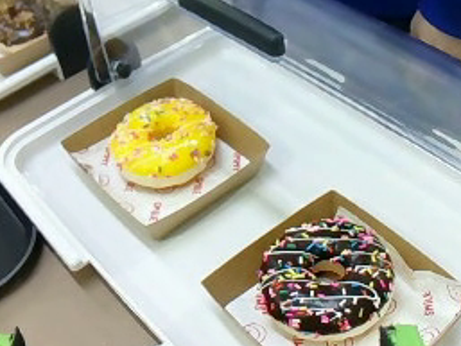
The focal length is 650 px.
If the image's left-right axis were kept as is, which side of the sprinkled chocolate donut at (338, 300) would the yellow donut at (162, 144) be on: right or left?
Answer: Left
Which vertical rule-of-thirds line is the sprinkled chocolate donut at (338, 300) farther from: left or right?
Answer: Left
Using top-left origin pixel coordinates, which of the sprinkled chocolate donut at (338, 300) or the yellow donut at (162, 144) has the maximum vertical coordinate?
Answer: The sprinkled chocolate donut
